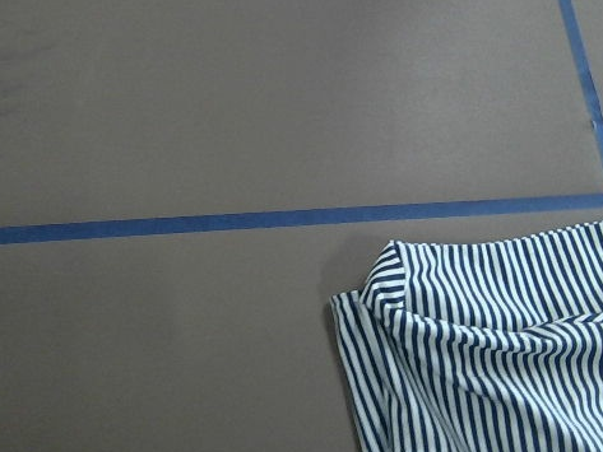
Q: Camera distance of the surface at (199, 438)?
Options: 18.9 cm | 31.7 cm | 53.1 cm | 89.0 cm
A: 31.7 cm
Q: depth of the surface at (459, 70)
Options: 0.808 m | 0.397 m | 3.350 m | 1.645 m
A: 0.397 m
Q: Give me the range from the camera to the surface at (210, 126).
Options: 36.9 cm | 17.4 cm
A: 36.9 cm
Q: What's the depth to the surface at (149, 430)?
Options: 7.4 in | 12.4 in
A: 12.4 in
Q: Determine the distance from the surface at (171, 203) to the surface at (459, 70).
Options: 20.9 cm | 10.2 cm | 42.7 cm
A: 20.9 cm
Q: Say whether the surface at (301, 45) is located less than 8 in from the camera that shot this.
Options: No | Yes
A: No
